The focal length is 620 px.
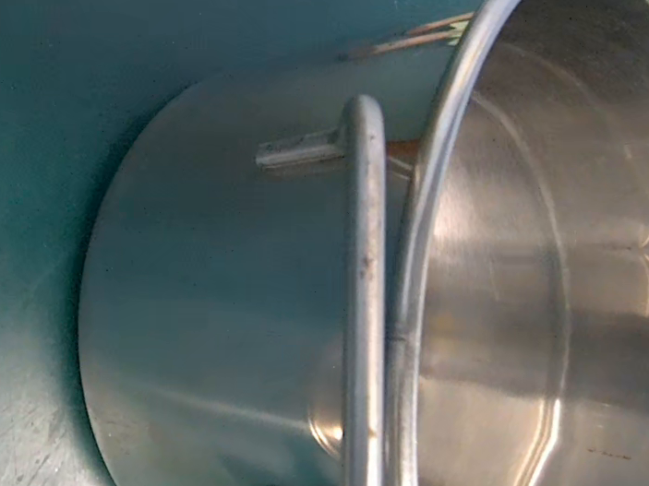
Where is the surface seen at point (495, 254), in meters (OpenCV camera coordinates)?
(0.080, 0.003, 0.357)

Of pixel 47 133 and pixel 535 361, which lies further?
pixel 535 361

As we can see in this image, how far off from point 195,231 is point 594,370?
0.234 m

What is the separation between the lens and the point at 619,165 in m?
0.326

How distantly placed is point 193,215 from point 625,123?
19.8 cm

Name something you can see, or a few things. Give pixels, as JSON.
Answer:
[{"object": "pot", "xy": [220, 313]}]

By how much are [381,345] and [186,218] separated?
3.91 inches

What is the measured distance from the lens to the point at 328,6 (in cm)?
38.0

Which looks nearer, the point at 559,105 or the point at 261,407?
the point at 261,407

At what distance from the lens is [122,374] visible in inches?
9.31

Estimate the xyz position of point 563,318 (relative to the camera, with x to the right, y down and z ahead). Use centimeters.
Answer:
(11.2, 3.3, 36.7)

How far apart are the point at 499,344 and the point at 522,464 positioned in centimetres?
5.5

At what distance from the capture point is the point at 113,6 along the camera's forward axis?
26.6cm

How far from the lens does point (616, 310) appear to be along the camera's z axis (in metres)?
0.356

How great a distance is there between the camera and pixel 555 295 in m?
0.365

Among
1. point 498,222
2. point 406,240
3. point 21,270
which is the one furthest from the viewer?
point 498,222

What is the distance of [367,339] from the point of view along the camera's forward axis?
13.9cm

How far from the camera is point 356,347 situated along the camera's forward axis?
0.456ft
